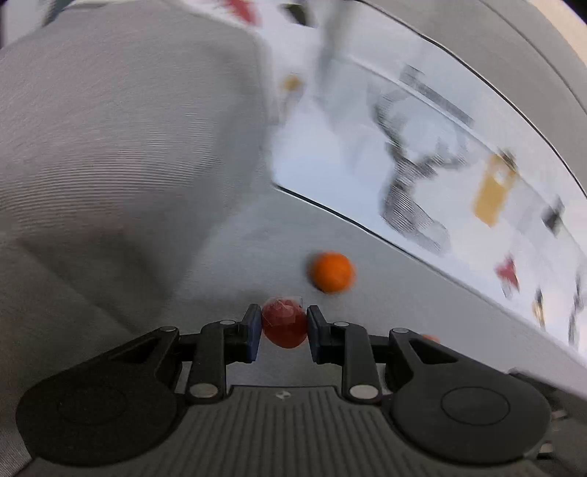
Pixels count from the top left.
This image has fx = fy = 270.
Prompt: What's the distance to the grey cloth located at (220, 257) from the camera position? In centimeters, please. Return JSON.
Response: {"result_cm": 22.7}

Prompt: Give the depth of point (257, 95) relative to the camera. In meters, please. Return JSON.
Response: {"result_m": 0.187}

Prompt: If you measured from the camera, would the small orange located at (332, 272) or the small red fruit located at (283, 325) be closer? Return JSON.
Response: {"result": "small red fruit"}

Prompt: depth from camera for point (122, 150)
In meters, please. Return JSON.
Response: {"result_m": 0.095}

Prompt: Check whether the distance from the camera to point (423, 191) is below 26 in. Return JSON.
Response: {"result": true}

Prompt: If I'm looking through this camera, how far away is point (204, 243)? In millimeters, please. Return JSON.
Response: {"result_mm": 218}

